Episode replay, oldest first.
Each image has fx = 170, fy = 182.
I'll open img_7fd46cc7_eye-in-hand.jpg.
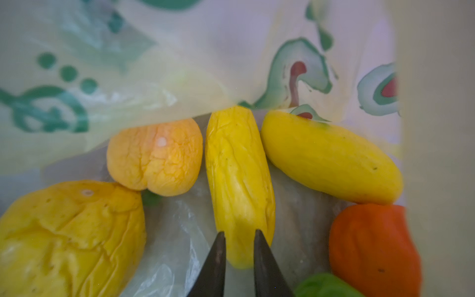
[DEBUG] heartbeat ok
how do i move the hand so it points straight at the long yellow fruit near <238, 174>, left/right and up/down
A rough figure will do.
right 2 mm, up 19 mm
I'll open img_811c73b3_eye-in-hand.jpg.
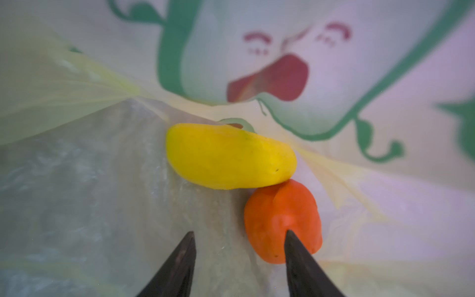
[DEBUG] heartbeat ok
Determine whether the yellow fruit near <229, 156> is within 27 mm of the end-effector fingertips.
no
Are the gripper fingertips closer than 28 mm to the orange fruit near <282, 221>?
no
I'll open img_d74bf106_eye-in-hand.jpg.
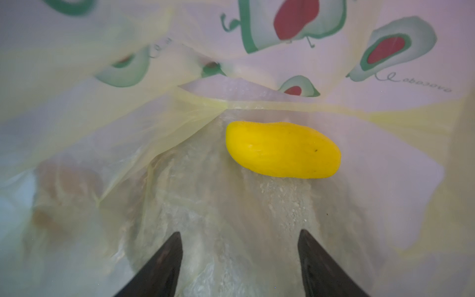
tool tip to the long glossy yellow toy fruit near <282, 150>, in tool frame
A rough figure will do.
right 47 mm, up 6 mm, forward 88 mm
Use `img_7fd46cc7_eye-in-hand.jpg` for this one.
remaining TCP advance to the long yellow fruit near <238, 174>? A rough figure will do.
32 mm
